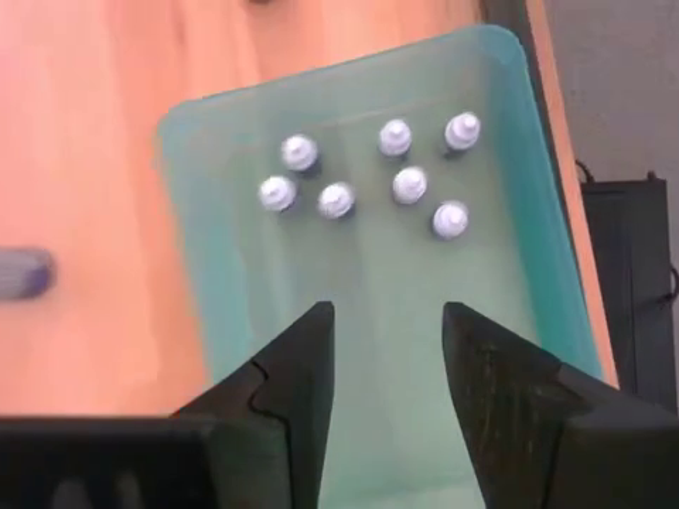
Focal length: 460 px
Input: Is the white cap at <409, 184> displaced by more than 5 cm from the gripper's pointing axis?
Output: no
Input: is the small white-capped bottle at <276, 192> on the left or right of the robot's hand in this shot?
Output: left
